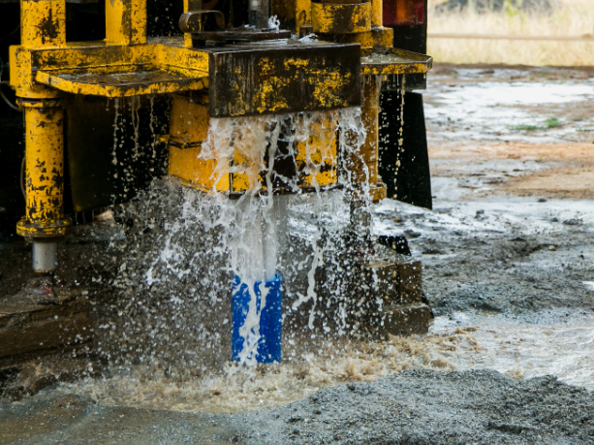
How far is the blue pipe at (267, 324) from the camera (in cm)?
713.7
